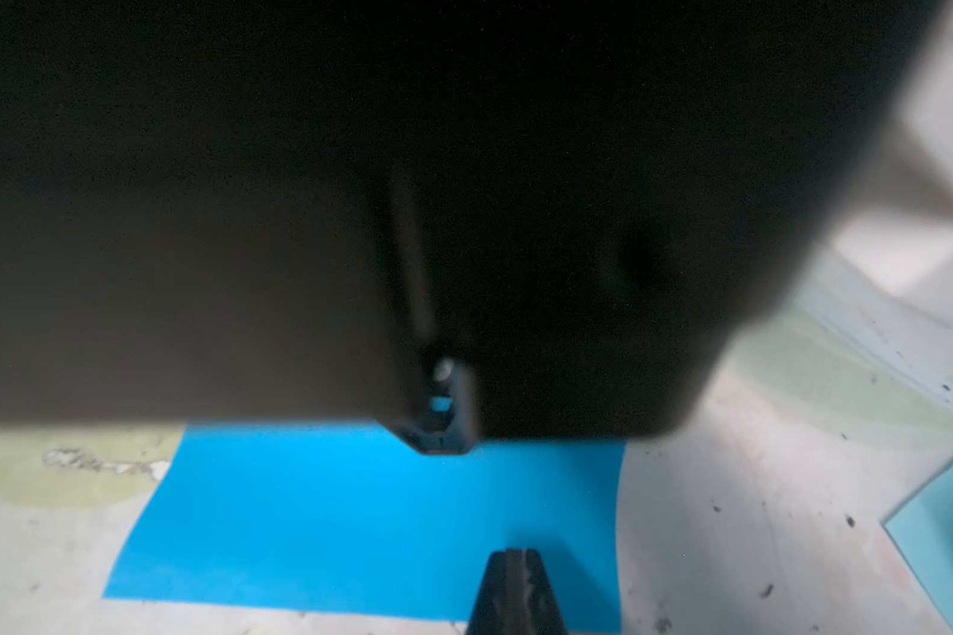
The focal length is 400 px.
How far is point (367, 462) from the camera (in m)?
0.111
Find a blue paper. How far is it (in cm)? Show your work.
Position in the image: (314, 519)
Opposite edges: (148, 505), (615, 537)
Apparent size = √((615 - 148)² + (537 - 505)²) = 468 px
Actual size ≈ 12.0 cm
Depth = focal length · actual size / apparent size = 400 · 12.0 / 468 = 10.3 cm
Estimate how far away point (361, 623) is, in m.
0.095
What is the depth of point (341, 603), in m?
0.096
